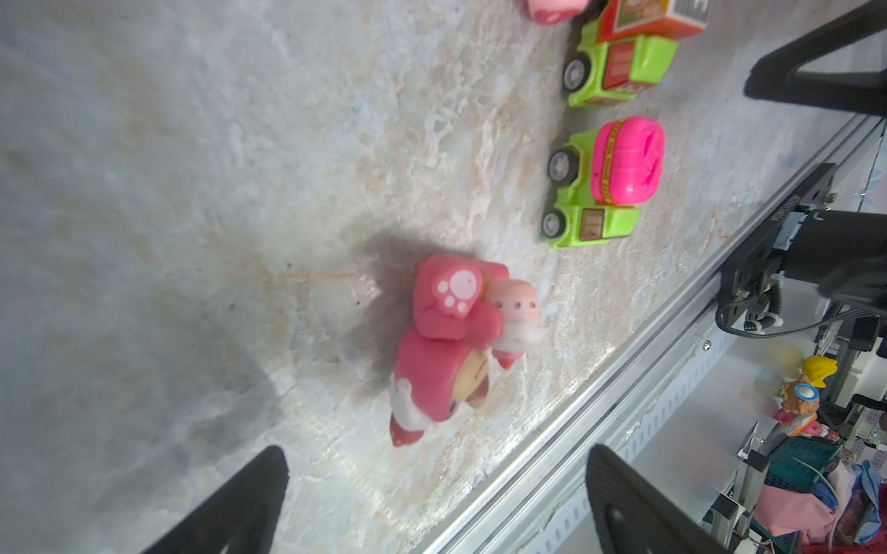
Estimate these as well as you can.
lateral offset of the toppled pink plastic bear figurine located at (476, 310) from the gripper fingers in inches?
Answer: 0.5 inches to the right to line up with the toppled pink plastic bear figurine located at (476, 310).
The toppled pink plastic bear figurine located at (476, 310) relative to the end effector axis, up/down, as seen from the wrist camera in inches?
Answer: About 1.6 inches up.
Would the hand remain short of the toppled pink plastic bear figurine located at (476, 310) following a 2 inches forward move along its axis? Reply YES or NO.
Answer: NO
